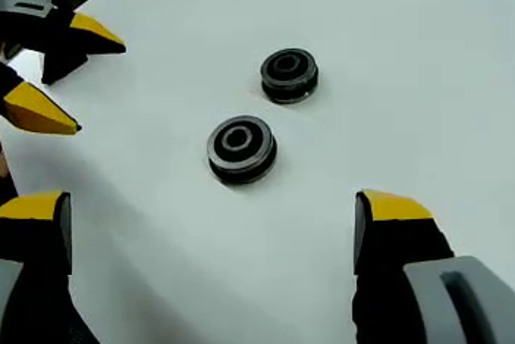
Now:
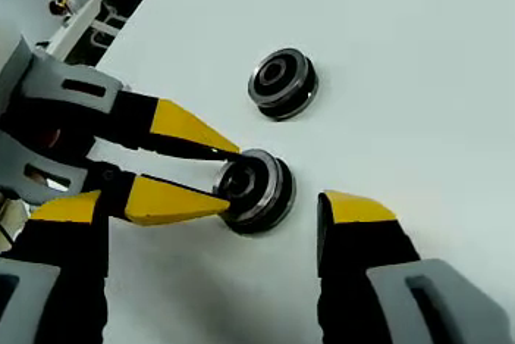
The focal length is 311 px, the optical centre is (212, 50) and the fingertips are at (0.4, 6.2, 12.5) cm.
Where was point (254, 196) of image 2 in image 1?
[243, 154]
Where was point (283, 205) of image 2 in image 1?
[264, 168]
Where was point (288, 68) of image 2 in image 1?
[300, 65]
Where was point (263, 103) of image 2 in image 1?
[269, 84]
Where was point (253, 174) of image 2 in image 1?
[250, 136]
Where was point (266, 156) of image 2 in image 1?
[264, 127]
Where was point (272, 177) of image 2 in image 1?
[264, 145]
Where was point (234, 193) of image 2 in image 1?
[228, 144]
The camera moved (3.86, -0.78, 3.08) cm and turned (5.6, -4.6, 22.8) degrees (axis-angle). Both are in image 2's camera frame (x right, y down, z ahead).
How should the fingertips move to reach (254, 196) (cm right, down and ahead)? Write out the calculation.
Same point in image 1: (243, 154)
Lens distortion: significant, but it mostly cancels in the depth
Corrected for the turn = (243, 154) rotated by (-5.6, 4.6, -22.8) degrees = (316, 164)
Shift in x = 316 − 254 = 62 px
Pixels from centre = 316 − 212 = 104 px
Depth = (focal length × move right − pixels from centre × move ahead) / shift = (311 × 3.86 − 104 × 3.08) / 62 = (1200.46 − 320.32) / 62 = 880.14 / 62 = 14.2 cm
Right of the camera ≈ 2.1 cm
Down from the camera ≈ 7.3 cm
From the fingertips = (right, down, depth) − fingertips = (2.1, 7.3, 14.2) − (0.4, 6.2, 12.5) = (1.7, 1.1, 1.7) cm
Between the fingers? no
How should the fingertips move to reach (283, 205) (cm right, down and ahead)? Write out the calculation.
Same point in image 1: (264, 168)
Lens distortion: significant, but it mostly cancels in the depth
Corrected for the turn = (264, 168) rotated by (-5.6, 4.6, -22.8) degrees = (343, 170)
Shift in x = 343 − 283 = 60 px
Pixels from centre = 343 − 212 = 131 px
Depth = (focal length × move right − pixels from centre × move ahead) / shift = (311 × 3.86 − 131 × 3.08) / 60 = (1200.46 − 403.48) / 60 = 796.98 / 60 = 13.3 cm
Right of the camera ≈ 3.4 cm
Down from the camera ≈ 7.4 cm
From the fingertips = (right, down, depth) − fingertips = (3.4, 7.4, 13.3) − (0.4, 6.2, 12.5) = (3.0, 1.2, 0.8) cm
Between the fingers? maybe
